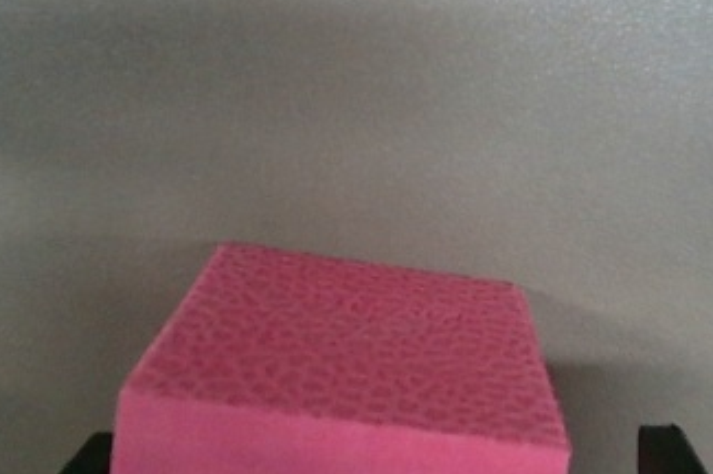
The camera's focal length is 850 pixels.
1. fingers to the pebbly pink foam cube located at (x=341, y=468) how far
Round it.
About 2 inches
